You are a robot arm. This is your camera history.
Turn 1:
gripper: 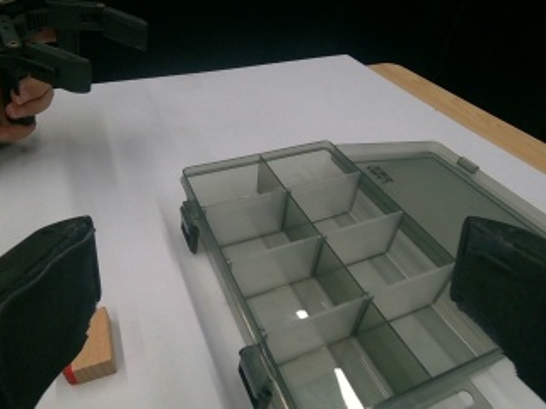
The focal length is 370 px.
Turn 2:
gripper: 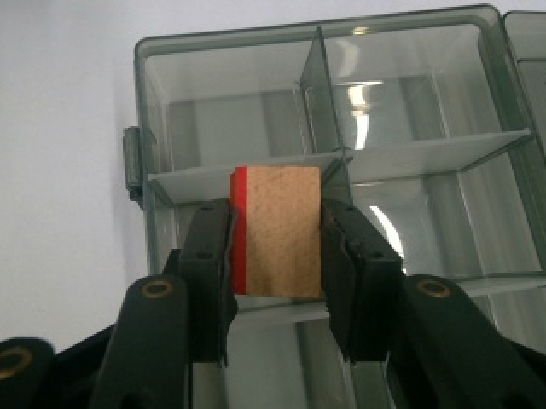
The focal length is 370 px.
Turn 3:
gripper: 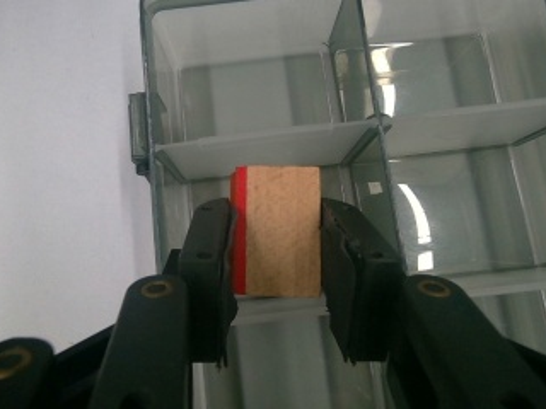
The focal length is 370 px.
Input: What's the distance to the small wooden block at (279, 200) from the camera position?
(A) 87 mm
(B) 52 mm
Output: A
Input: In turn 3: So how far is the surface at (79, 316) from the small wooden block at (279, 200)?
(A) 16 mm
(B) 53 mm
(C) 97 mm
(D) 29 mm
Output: C
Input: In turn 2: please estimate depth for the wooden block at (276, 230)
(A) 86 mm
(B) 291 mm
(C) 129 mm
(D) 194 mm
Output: A
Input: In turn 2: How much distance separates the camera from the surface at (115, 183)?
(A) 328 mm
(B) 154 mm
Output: B
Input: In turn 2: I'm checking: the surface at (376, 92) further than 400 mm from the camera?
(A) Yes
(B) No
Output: B
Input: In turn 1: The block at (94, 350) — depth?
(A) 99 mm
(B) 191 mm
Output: B
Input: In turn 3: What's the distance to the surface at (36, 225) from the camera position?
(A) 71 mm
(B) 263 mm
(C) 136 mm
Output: C
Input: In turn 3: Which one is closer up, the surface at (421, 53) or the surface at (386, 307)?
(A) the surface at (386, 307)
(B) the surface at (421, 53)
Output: A
